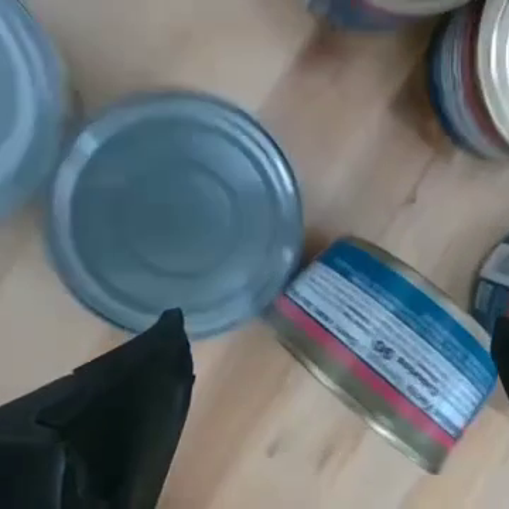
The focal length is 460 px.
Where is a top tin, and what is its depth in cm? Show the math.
Pixel: (174, 214)
Edge pixels: (48, 214), (300, 214)
Size in the image = 300 - 48 = 252 px
Actual size ~ 7.8 cm
Depth = focal length * actual size / size in the image = 460 * 7.8 / 252 = 14.2 cm
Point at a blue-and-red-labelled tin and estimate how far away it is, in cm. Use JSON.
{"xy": [379, 332], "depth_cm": 13.7}
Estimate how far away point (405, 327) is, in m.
0.136
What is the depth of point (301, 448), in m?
0.216
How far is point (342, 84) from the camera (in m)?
0.186
